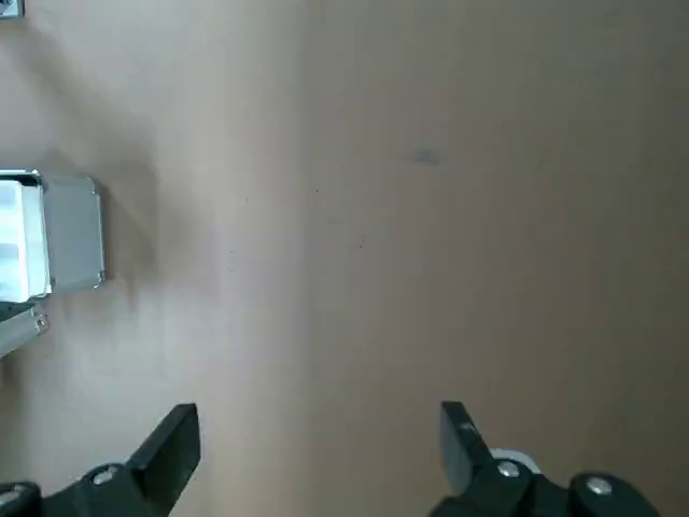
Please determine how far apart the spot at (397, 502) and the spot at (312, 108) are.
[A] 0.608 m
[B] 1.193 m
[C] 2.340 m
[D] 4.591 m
A
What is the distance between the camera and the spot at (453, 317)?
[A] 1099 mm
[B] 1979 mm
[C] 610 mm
C
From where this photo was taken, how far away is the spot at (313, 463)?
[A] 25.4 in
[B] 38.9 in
A
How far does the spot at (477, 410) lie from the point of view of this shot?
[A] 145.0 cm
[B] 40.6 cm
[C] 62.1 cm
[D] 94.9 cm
C
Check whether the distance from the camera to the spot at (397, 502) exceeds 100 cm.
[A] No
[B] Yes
A
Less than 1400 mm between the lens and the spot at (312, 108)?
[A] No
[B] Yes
B
